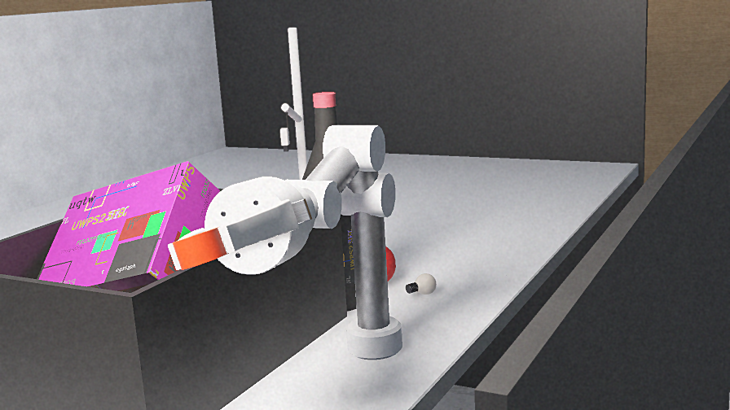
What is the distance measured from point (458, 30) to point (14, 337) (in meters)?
1.49

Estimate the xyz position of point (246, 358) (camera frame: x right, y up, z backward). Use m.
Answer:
(-0.135, -0.174, -0.996)

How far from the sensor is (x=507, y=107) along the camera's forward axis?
2.15 meters

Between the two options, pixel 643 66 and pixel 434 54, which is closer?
pixel 643 66

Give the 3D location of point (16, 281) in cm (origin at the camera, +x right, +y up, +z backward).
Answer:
(-35.5, -7.8, -89.4)

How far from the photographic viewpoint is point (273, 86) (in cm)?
244.1

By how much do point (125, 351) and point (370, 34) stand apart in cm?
155.6

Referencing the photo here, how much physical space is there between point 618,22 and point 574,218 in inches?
23.48

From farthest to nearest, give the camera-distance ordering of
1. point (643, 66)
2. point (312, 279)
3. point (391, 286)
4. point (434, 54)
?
1. point (434, 54)
2. point (643, 66)
3. point (391, 286)
4. point (312, 279)

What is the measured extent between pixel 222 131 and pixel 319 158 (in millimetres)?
1420

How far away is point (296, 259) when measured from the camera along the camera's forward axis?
107.9 cm

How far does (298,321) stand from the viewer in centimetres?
109.2

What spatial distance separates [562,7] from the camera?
6.648ft

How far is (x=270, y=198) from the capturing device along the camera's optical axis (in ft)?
2.58

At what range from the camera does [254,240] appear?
0.72 metres

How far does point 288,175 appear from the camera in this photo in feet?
6.99

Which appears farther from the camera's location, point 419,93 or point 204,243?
point 419,93
